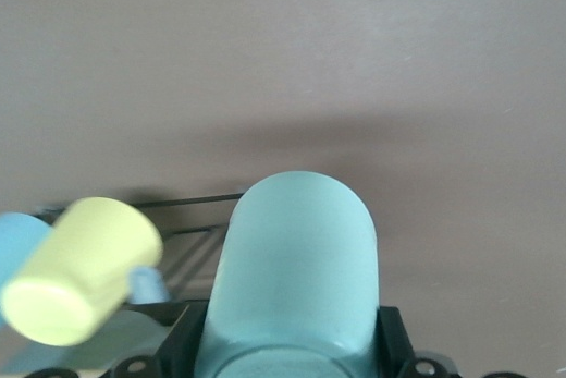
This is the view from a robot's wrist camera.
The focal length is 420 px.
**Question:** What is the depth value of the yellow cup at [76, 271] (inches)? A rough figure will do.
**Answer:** Depth: 10 inches.

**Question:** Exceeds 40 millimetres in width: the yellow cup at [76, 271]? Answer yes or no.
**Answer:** Yes.

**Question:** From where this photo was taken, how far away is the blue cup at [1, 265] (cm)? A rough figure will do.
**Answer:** That's 29 centimetres.

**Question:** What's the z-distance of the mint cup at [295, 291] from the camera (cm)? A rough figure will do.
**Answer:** Close to 13 centimetres.

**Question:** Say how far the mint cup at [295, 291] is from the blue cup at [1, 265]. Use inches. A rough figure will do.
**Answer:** Best guess: 11 inches.

